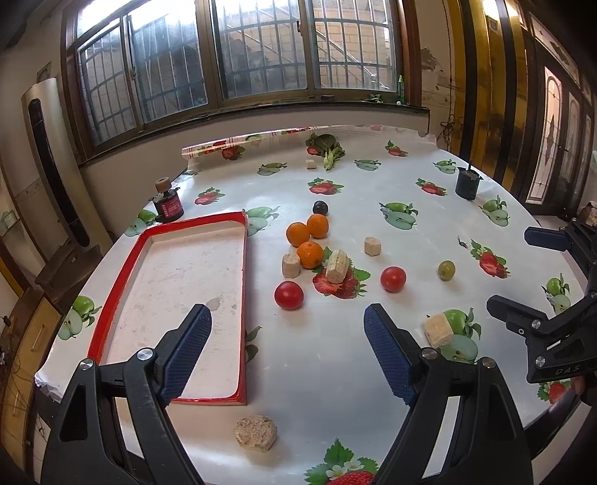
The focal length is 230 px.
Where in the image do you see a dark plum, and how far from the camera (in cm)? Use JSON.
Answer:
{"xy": [319, 207], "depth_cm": 38.5}

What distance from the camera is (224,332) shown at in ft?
0.779

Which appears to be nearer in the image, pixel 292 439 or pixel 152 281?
pixel 292 439

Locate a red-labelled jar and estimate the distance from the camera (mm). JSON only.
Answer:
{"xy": [169, 203], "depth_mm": 426}

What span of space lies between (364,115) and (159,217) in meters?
1.303

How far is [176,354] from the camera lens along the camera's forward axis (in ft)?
0.236

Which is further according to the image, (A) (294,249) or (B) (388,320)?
(A) (294,249)

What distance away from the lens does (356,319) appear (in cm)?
23.7

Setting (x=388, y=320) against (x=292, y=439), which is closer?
(x=388, y=320)

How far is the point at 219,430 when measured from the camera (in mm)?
152

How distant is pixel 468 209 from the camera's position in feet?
1.243

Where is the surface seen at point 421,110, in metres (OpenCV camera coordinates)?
(0.863, -0.861, 1.104)

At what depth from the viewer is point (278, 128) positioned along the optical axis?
1.285 m

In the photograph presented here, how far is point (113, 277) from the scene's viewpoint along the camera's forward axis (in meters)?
0.316

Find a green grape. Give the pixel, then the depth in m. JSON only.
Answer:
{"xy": [446, 270], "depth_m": 0.248}

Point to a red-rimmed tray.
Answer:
[244,284]

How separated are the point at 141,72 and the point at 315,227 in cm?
186.3

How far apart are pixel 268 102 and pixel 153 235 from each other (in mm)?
1244

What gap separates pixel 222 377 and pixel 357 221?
0.309 meters

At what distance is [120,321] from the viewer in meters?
0.250

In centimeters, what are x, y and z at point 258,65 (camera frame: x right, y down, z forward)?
(-18.8, -119.9, 118.8)

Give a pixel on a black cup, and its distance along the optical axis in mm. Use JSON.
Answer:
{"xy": [466, 183], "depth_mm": 392}
